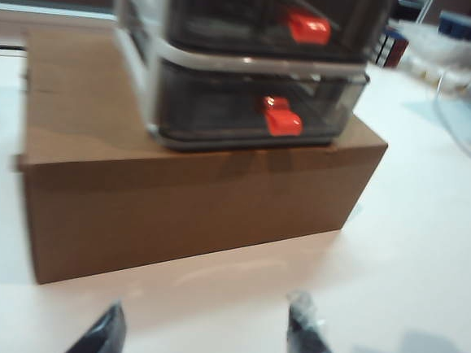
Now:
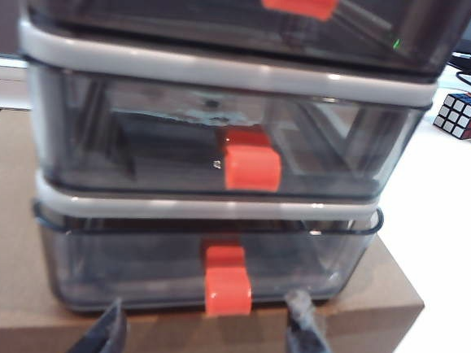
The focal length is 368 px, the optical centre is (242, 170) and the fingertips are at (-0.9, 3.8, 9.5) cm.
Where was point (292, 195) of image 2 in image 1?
[318, 58]
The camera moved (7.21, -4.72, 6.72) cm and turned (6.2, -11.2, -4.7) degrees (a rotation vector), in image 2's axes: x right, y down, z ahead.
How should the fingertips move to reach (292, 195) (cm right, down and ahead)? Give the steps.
Match in image 1: (318, 58)
Lens distortion: small
Corrected for the turn = (318, 58) rotated by (-6.2, 11.2, 4.7) degrees = (402, 104)
Shift in x = 402 - 292 = 110 px
Pixels from centre = 402 - 242 = 160 px
Depth = (focal length * move right - pixels from centre * move ahead) / shift = (368 * 7.21 - 160 * 6.72) / 110 = (2653.28 - 1075.2) / 110 = 1578.08 / 110 = 14.3 cm
Right of the camera = (x - centre x) * depth / focal length = (292 - 242) * 14.3 / 368 = 1.9 cm
Down from the camera = (y - centre y) * depth / focal length = (195 - 170) * 14.3 / 368 = 1.0 cm
From the fingertips = (right, down, depth) - fingertips = (1.9, 1.0, 14.3) - (-0.9, 3.8, 9.5) = (2.8, -2.8, 4.8) cm
Between the fingers? no
